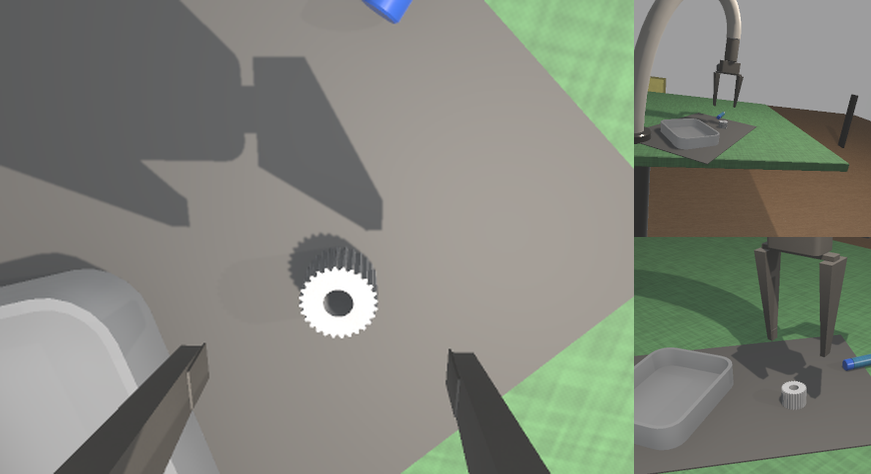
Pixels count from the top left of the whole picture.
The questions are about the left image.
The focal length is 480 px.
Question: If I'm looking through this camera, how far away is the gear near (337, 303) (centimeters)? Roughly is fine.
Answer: Approximately 21 centimeters

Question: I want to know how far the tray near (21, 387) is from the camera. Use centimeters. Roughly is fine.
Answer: Approximately 25 centimeters

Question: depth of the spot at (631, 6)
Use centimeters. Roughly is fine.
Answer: Approximately 17 centimeters

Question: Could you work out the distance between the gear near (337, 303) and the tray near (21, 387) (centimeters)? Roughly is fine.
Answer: Approximately 17 centimeters

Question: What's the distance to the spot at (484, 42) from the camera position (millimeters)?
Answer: Approximately 177 millimeters

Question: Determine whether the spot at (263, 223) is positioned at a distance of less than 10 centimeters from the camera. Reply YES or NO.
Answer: NO

